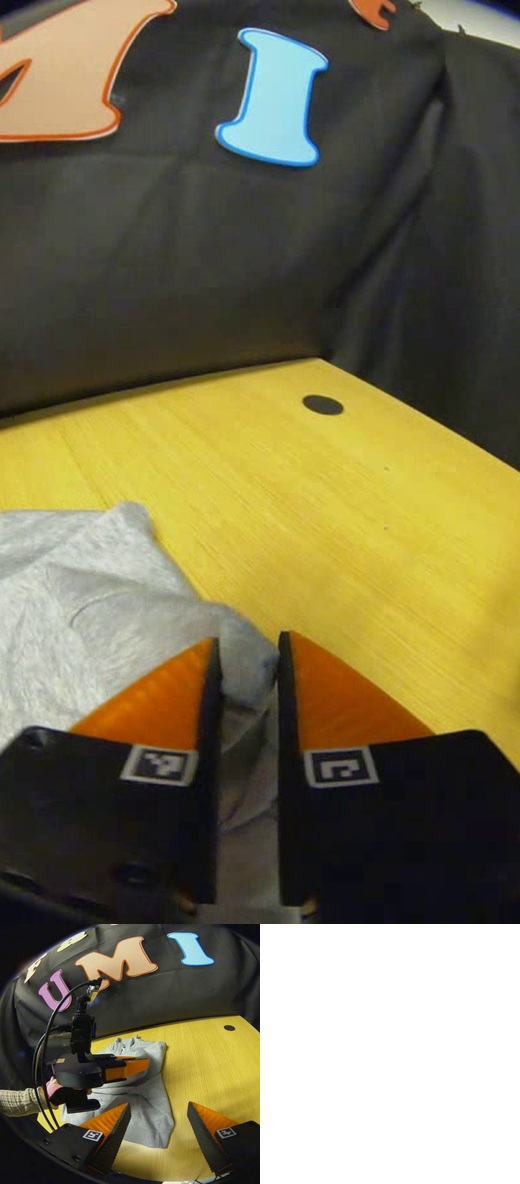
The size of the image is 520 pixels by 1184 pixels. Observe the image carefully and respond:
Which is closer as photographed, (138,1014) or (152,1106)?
(152,1106)

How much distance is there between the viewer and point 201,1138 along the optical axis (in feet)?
0.20

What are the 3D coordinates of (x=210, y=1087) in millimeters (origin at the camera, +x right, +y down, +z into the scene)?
(200, 101, 232)

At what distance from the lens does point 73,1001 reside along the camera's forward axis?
566mm

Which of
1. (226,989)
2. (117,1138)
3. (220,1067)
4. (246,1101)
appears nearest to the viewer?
(117,1138)

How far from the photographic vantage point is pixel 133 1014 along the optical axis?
594 millimetres

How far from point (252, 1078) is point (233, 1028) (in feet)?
0.99

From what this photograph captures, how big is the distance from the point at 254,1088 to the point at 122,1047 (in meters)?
0.55

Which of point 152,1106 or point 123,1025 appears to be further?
point 123,1025

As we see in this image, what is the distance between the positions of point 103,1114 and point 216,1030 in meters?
0.52

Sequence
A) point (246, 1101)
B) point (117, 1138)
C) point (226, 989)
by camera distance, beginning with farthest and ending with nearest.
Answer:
1. point (226, 989)
2. point (246, 1101)
3. point (117, 1138)

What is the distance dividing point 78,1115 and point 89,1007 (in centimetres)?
60.2

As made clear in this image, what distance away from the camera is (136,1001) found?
1.769ft

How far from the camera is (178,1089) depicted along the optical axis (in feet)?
0.90

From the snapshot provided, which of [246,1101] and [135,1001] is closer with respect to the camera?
[246,1101]

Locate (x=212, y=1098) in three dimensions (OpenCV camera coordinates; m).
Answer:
(0.193, 0.124, 0.209)

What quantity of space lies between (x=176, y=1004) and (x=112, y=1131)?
0.60 meters

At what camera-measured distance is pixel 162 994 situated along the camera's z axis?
1.590ft

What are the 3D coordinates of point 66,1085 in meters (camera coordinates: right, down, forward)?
(-0.096, 0.050, 0.145)

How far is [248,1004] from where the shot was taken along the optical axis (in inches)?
13.44

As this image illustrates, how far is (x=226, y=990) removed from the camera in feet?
1.14

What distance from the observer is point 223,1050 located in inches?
11.71

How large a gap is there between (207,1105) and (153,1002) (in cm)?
54.4
